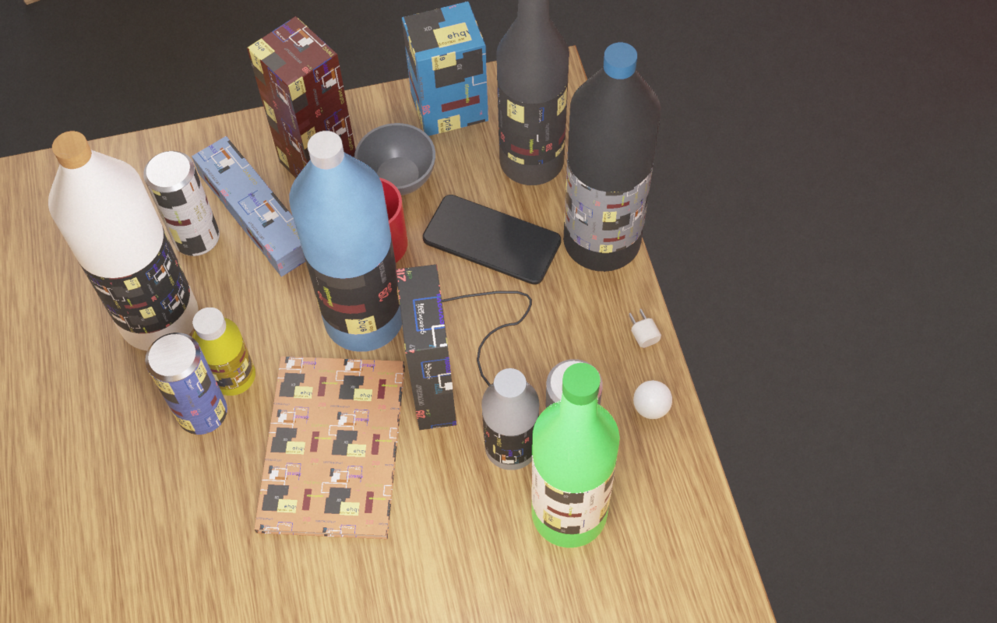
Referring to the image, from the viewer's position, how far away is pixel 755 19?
2733 millimetres

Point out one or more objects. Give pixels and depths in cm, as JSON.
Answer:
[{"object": "plug", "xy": [645, 331], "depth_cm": 134.6}, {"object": "can", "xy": [181, 202], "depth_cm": 133.1}]

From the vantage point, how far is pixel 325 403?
132.0 centimetres

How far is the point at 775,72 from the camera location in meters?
2.66

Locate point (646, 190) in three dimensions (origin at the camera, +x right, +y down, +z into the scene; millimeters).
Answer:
(152, -125, 1304)

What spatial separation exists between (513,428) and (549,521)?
0.310 ft

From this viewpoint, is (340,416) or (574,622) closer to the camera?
(574,622)

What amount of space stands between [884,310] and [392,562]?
1425 millimetres

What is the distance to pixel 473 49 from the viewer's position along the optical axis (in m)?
1.39

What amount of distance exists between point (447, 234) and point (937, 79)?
1613mm

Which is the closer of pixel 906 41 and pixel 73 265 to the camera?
pixel 73 265

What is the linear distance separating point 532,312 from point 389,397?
18.5cm

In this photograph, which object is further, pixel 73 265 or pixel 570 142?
pixel 73 265

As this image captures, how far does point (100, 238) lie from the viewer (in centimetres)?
117.1

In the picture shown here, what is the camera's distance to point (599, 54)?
2.69 metres

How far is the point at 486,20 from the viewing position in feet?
9.01

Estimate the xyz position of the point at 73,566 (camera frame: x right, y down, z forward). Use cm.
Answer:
(-42.0, 25.2, 125.1)

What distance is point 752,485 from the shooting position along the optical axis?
2214 mm
